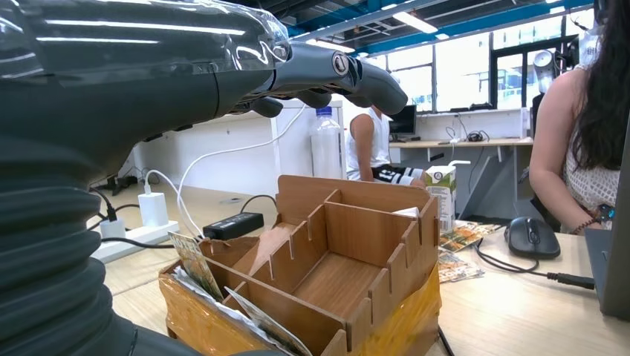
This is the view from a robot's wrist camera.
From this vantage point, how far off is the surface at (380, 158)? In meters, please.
About 1.92 meters
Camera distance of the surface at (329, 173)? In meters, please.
About 0.59 meters
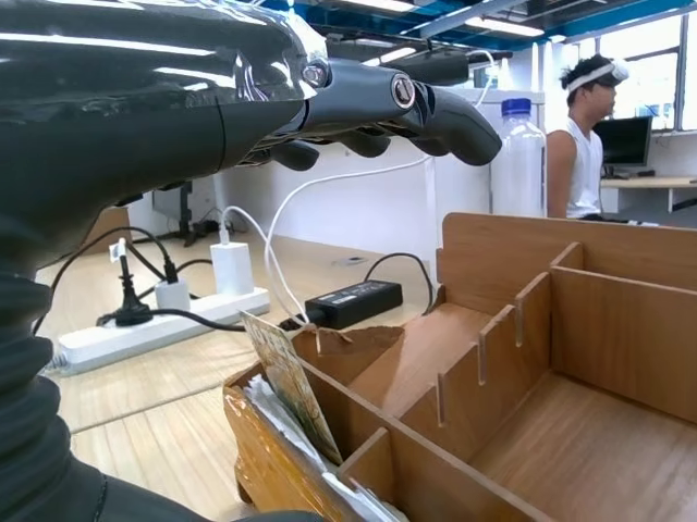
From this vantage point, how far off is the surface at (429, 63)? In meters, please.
About 0.52 meters
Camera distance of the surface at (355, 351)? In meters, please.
About 0.26 meters
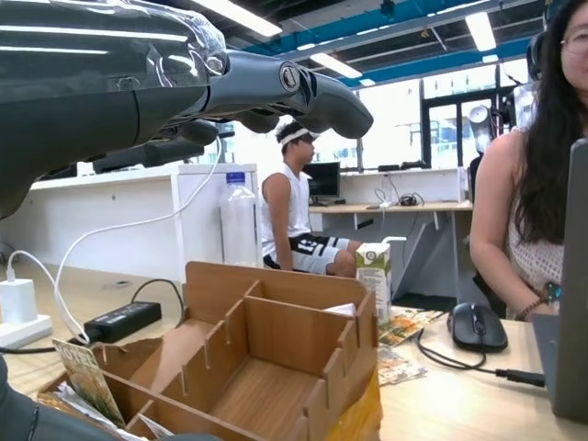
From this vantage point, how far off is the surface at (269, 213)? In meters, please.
About 1.87 meters
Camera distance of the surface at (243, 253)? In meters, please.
About 0.60 meters
